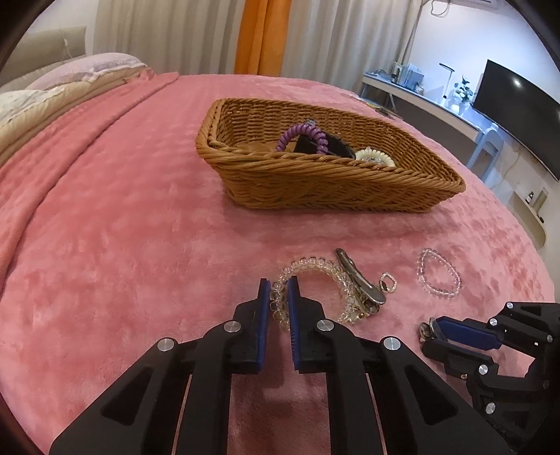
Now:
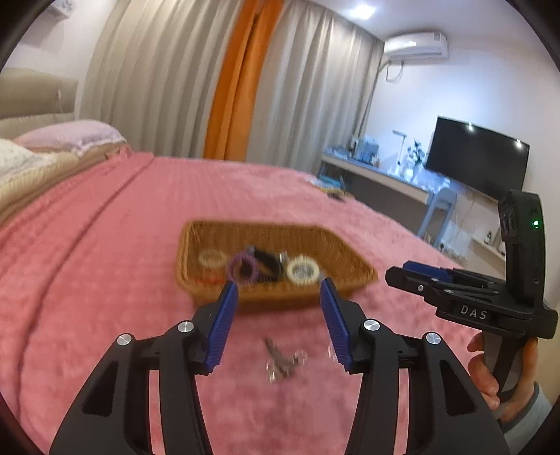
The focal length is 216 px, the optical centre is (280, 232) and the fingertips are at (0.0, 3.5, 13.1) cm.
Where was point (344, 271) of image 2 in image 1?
[423, 171]
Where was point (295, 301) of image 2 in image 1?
[374, 194]
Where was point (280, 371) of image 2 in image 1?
[362, 300]
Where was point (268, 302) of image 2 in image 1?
[341, 192]
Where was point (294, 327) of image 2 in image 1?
[373, 237]
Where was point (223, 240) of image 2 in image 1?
[266, 124]
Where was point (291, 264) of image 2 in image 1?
[360, 153]
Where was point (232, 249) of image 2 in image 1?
[278, 135]
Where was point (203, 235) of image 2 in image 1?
[240, 117]
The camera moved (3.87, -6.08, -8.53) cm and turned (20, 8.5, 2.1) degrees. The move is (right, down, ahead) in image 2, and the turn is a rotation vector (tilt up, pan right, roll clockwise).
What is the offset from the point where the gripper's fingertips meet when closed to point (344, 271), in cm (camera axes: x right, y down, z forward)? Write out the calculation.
Same point in image 1: (423, 171)
Lens distortion: too large to triangulate
Estimated depth ~ 37.1 cm
Right of the camera ~ 11.5 cm
Down from the camera ~ 7.0 cm
Offset = (right, down, depth) - fingertips = (11.5, 7.0, 37.1) - (0.0, 3.5, 13.1) = (11.5, 3.5, 24.0) cm
Between the fingers? no
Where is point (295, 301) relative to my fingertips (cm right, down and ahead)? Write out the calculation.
Same point in image 1: (374, 194)
Lens distortion: too large to triangulate
Estimated depth ~ 28.0 cm
Right of the camera ~ 2.1 cm
Down from the camera ~ 9.4 cm
Offset = (right, down, depth) - fingertips = (2.1, 9.4, 28.0) - (0.0, 3.5, 13.1) = (2.1, 5.9, 14.9) cm
Between the fingers? no
